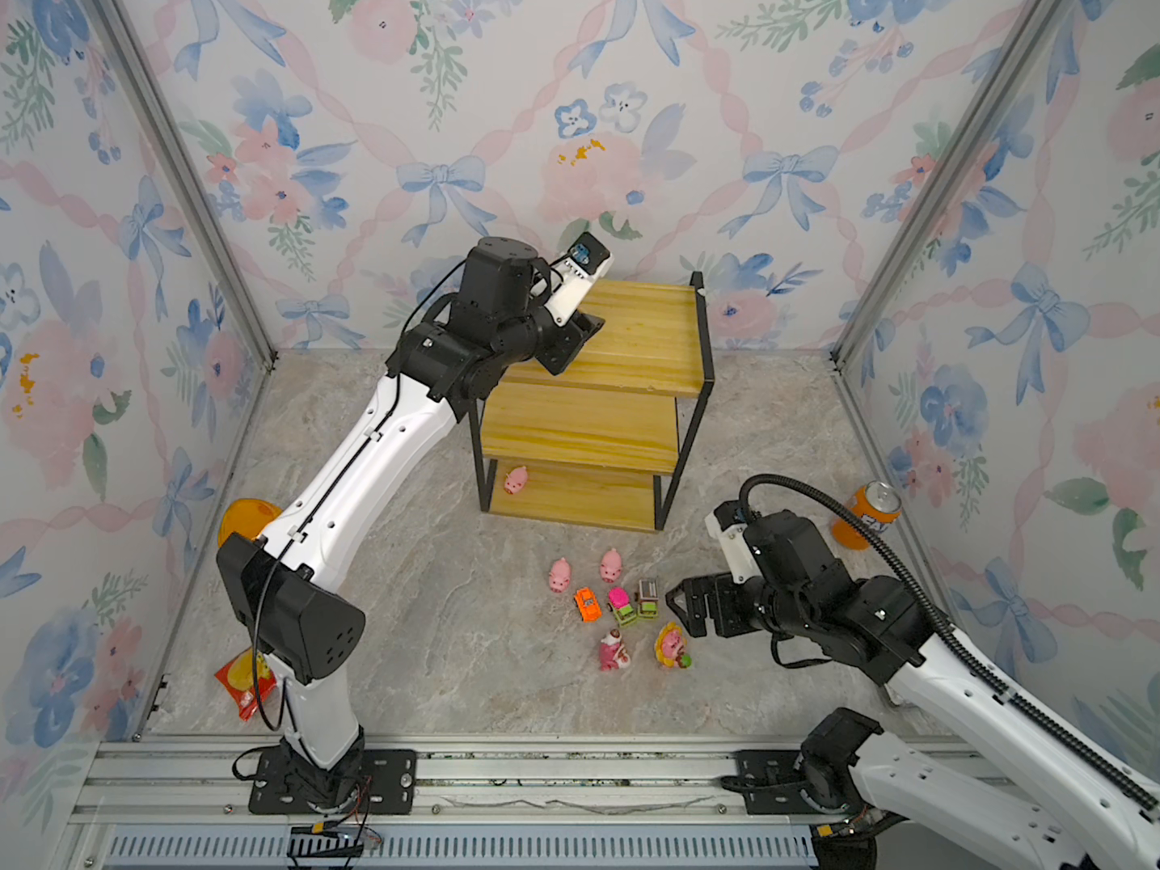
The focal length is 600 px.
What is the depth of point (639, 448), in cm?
87.2
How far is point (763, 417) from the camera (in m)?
1.128
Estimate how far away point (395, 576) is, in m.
0.932
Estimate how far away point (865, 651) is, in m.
0.516
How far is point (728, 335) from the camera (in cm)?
122.9
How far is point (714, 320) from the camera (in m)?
1.200
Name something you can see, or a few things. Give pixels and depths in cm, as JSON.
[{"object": "pink figure toy", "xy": [613, 656], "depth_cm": 81.7}, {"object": "pink pig toy on shelf", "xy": [513, 483], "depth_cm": 99.7}, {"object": "green pink toy truck", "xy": [617, 598], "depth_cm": 87.8}, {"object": "orange toy car", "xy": [588, 609], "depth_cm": 87.7}, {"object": "pink yellow doll toy", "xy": [671, 646], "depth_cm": 81.7}]
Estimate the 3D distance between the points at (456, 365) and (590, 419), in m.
0.418
